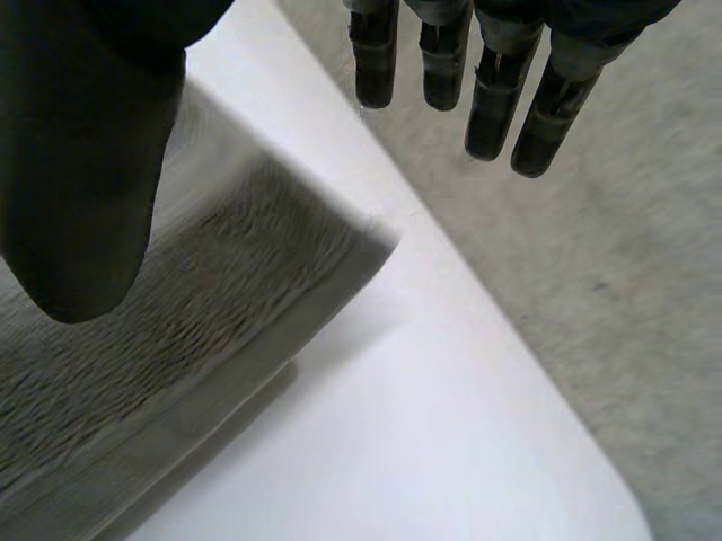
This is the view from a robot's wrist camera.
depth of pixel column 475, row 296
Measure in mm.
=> 495 millimetres.
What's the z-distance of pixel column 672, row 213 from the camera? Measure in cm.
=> About 43.5 centimetres from the camera.
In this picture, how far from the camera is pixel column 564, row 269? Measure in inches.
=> I'd say 19.3 inches.
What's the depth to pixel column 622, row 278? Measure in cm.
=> About 46.6 centimetres.
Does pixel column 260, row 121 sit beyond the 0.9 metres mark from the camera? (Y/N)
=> N
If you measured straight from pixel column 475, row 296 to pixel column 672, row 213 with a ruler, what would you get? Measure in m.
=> Around 0.209 metres.
